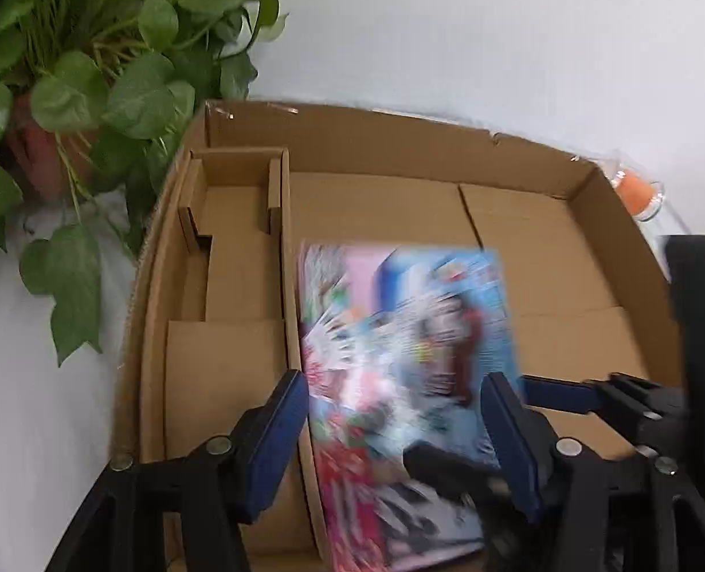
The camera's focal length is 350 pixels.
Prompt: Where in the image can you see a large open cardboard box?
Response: (507, 231)

